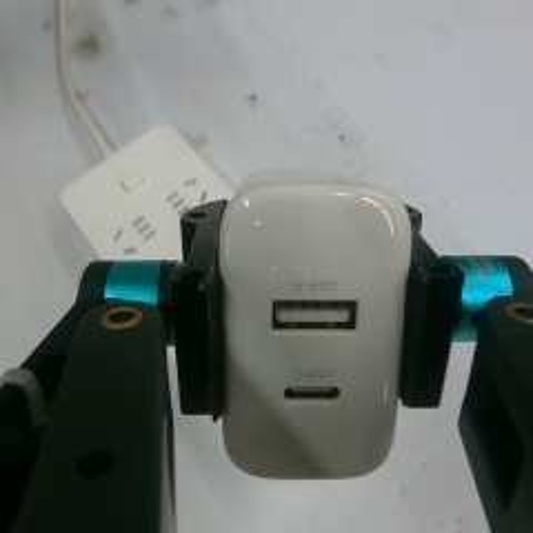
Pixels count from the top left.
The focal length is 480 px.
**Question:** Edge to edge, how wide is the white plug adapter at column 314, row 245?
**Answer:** about 33 millimeters

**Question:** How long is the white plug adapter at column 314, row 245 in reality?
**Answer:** about 59 millimeters

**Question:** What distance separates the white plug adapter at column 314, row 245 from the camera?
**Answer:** about 87 millimeters

